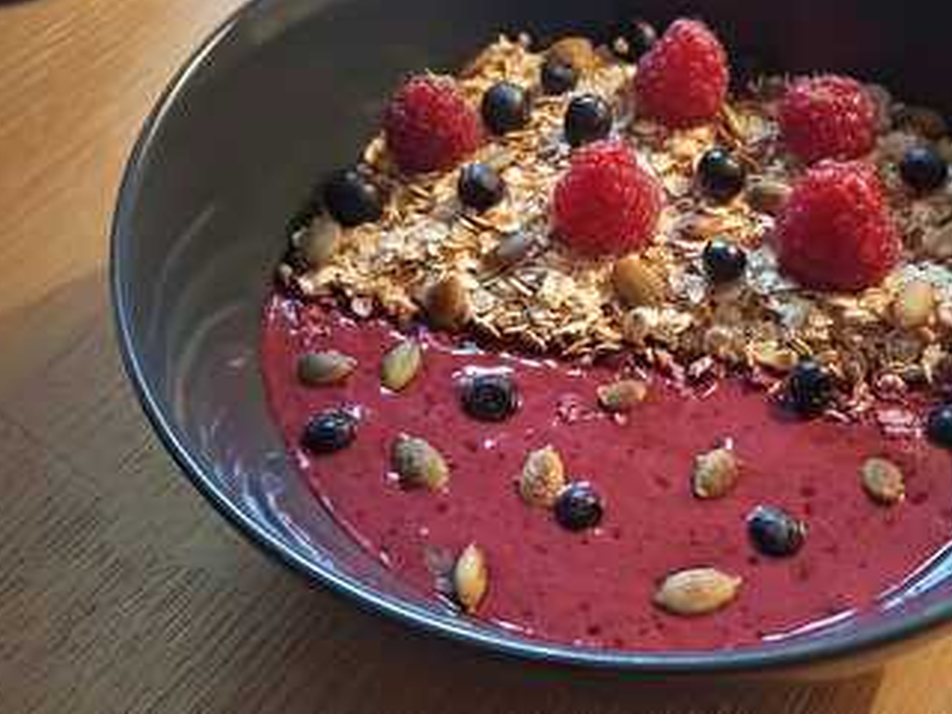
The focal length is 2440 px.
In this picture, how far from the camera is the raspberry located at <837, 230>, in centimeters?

The raspberry located at <837, 230> is at a depth of 40.6 cm.

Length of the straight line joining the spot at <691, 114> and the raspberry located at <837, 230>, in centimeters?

The actual distance between the spot at <691, 114> and the raspberry located at <837, 230> is close to 4.6 cm.

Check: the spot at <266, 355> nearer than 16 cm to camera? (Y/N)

N

